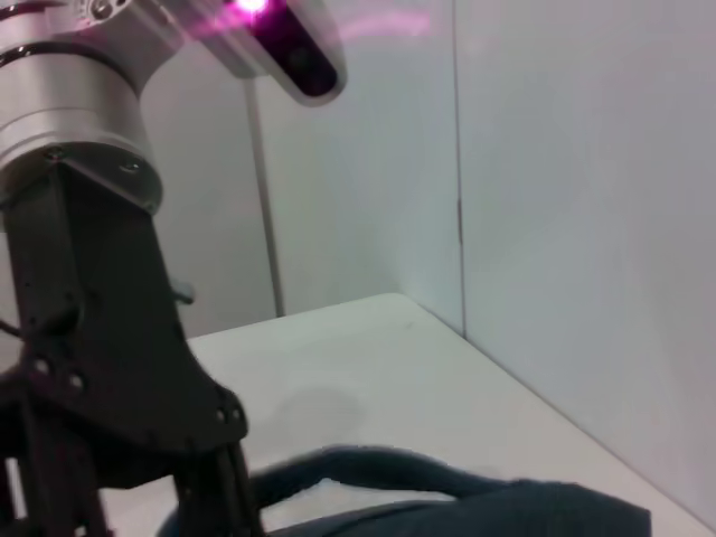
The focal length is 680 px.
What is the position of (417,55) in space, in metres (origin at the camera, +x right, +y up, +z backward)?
(0.051, 0.213, -0.668)

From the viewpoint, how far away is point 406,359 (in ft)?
2.300

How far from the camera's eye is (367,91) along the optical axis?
2.573 ft

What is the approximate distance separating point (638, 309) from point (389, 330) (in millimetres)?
323

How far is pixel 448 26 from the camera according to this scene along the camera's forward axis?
0.612m

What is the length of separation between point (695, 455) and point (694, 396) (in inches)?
1.77

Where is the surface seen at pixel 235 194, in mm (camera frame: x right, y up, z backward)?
(-256, 153, -1332)

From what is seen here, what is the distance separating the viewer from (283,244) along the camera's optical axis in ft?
4.125

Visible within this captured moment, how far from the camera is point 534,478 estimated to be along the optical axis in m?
0.530

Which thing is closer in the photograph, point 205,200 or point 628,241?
point 628,241

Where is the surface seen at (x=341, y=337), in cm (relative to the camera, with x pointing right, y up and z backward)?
(-2.7, -7.3, -75.8)

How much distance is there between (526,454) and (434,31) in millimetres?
386

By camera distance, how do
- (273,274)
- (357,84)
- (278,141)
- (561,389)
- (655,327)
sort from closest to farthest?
(655,327), (561,389), (357,84), (278,141), (273,274)

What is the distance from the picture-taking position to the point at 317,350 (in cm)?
73.3

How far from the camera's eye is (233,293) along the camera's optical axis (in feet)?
4.714

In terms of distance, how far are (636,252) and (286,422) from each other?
333 millimetres

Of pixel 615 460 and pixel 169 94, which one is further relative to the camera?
pixel 169 94

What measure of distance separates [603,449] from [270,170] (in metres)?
0.816

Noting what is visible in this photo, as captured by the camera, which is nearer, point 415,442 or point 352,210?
point 415,442

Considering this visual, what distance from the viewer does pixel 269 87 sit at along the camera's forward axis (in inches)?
44.04

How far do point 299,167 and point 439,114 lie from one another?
0.438m

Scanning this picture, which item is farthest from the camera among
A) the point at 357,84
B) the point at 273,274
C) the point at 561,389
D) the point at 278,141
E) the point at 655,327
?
the point at 273,274

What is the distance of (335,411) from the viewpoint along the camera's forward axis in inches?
24.79
